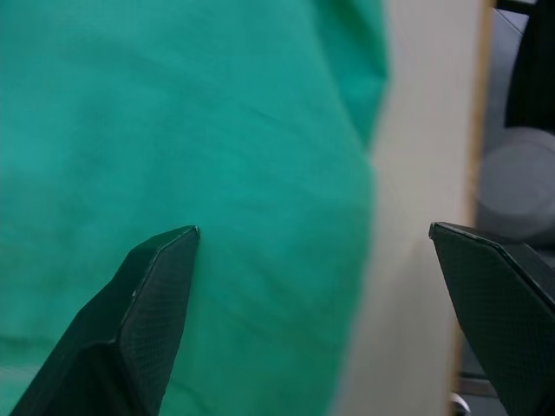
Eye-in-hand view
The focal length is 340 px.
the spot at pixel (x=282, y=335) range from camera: 94 millimetres
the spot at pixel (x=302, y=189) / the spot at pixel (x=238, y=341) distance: 46 millimetres
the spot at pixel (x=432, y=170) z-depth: 109 millimetres
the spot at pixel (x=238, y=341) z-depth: 95 millimetres
